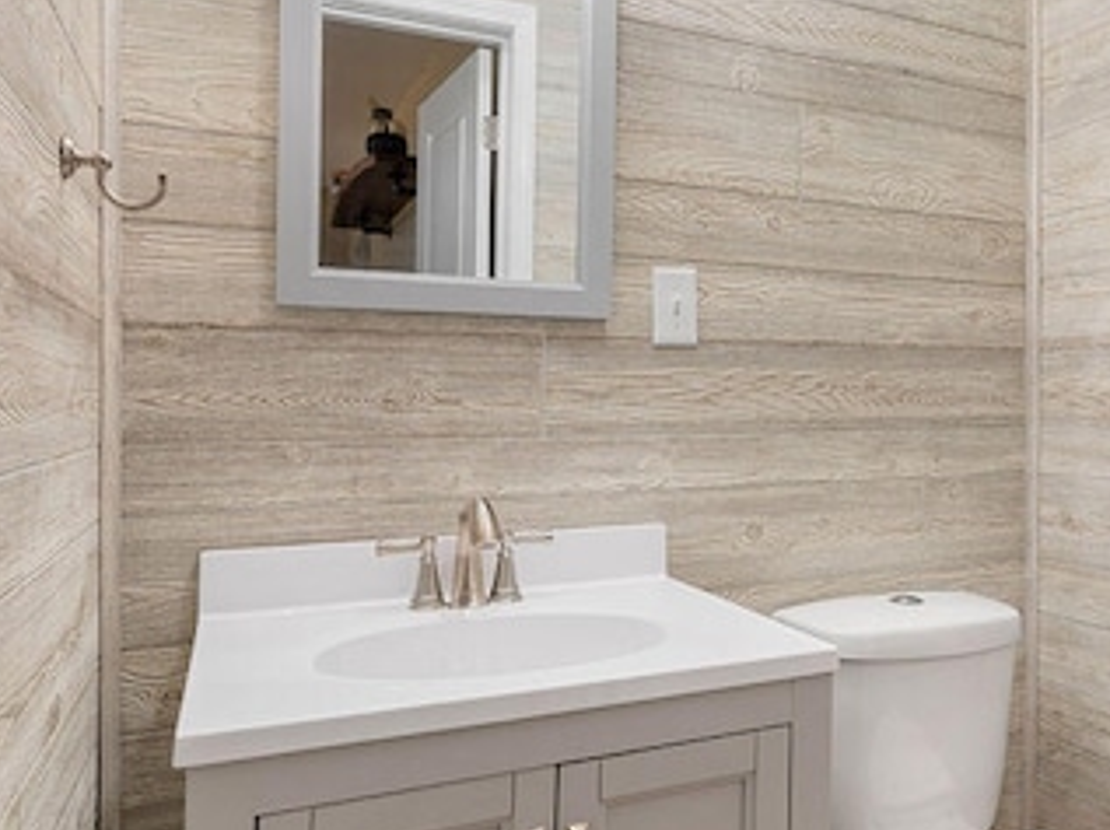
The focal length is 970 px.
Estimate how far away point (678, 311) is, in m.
1.521
